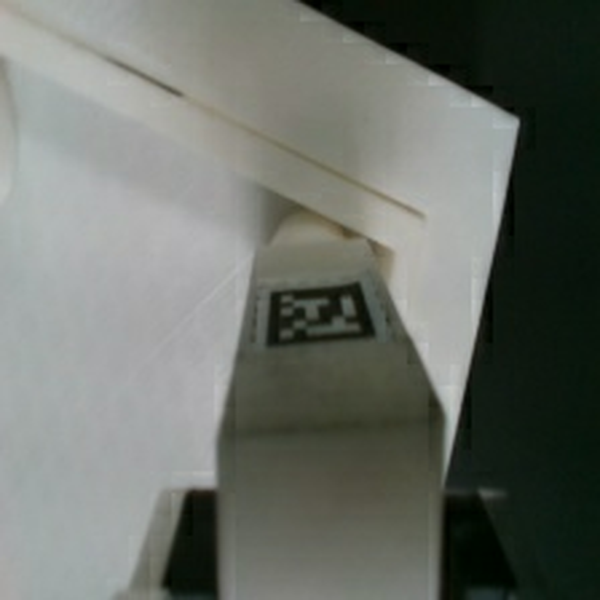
[request] Is the point at x=4, y=223 less than 100 mm from the camera? (yes/no)
[reply] No.
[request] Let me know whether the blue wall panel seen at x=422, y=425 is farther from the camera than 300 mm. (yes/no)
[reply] Not found.
